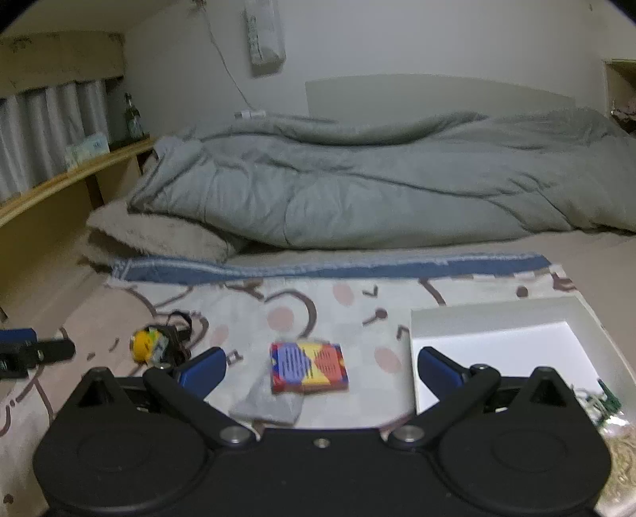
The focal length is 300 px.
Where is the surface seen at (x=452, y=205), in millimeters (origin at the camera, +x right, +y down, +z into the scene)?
(280, -152, 593)

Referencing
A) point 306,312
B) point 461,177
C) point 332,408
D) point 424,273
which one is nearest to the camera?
point 332,408

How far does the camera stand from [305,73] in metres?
0.938

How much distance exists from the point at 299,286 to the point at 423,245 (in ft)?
0.964

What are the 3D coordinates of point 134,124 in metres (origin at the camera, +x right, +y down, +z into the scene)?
(-0.821, -0.651, 0.965)

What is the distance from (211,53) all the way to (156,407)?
52.21 inches

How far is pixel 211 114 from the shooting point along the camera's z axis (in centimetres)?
105.9

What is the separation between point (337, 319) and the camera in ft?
1.399

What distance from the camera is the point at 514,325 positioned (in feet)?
1.165

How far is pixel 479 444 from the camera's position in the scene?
47mm

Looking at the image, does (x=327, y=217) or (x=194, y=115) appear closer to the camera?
(x=327, y=217)

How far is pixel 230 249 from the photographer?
0.701m

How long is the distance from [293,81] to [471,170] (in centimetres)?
76.8

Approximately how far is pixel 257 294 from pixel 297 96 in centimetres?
87.7

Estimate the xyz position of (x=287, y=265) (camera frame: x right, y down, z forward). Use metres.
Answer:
(-0.078, -0.020, 0.631)

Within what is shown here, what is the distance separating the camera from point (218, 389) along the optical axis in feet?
1.177

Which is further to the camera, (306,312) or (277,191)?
(277,191)

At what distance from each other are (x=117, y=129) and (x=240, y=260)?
1.072 meters

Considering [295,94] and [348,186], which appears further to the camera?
[295,94]

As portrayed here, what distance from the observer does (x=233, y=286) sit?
0.518 meters

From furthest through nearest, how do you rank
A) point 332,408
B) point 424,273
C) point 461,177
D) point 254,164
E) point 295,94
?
point 295,94 > point 254,164 > point 461,177 > point 424,273 > point 332,408

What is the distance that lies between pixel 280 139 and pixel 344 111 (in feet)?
1.160

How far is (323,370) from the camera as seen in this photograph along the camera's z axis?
1.111 ft
